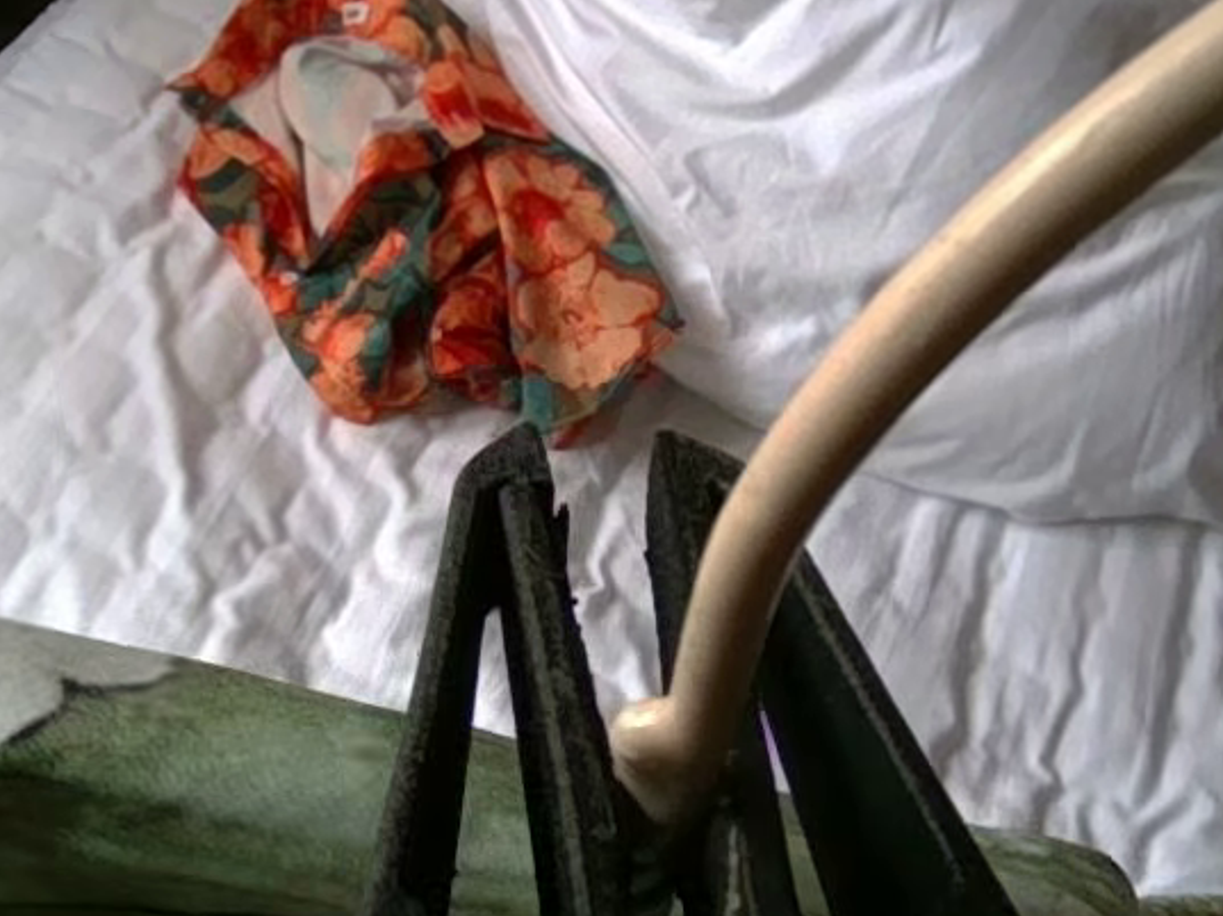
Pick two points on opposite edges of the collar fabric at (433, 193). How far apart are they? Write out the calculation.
True size ~ 22.9 cm
Edges: (281, 335), (526, 107)
Size in pixels = sqrt((526 - 281)**2 + (335 - 107)**2) = 335 px
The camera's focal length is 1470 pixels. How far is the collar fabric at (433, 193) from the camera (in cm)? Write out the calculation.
Distance = focal length * true size / size in pixels = 1470 * 22.9 / 335 = 100.5 cm
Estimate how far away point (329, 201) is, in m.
1.013
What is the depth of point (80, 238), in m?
1.035
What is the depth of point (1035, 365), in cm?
91.4
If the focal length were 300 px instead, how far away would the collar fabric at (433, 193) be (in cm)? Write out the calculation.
Distance = focal length * true size / size in pixels = 300 * 22.9 / 335 = 20.5 cm
